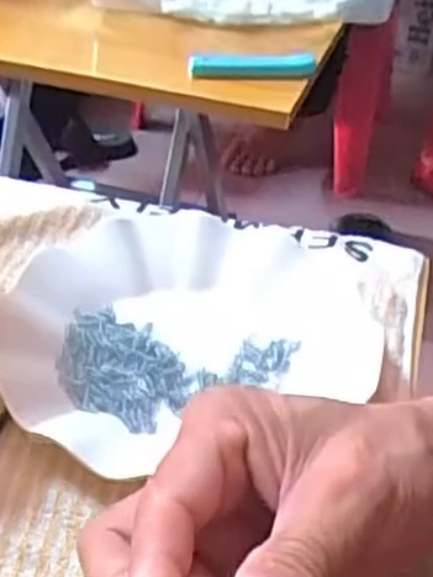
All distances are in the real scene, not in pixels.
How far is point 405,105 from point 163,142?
0.41 m

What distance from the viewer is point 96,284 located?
448 mm

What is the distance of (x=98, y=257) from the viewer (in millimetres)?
452

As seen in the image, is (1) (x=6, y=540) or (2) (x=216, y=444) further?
(1) (x=6, y=540)

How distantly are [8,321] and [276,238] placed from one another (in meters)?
0.16

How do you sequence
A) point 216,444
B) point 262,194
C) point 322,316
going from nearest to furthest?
point 216,444 < point 322,316 < point 262,194

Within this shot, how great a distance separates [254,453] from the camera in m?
0.26

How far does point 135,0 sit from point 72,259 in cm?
40.7

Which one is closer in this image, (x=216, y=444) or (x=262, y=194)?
(x=216, y=444)

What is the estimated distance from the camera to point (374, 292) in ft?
1.52

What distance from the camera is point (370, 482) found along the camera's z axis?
0.24m

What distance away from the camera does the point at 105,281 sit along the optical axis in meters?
0.45

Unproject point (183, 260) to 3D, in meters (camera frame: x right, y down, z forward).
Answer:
(-0.019, -0.015, 0.465)

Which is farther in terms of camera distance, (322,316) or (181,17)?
(181,17)

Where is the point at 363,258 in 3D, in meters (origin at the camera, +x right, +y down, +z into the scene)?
(0.084, -0.016, 0.496)

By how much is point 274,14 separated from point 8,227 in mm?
381

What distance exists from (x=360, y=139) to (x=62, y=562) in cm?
121.9

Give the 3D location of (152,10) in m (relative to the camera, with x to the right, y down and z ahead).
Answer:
(-0.058, -0.245, 0.763)

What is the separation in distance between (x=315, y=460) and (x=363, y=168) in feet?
4.21

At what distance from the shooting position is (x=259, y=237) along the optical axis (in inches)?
18.79

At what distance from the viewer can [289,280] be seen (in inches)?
18.04

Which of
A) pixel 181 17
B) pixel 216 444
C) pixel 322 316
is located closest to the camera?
pixel 216 444

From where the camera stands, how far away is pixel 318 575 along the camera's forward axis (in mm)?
228
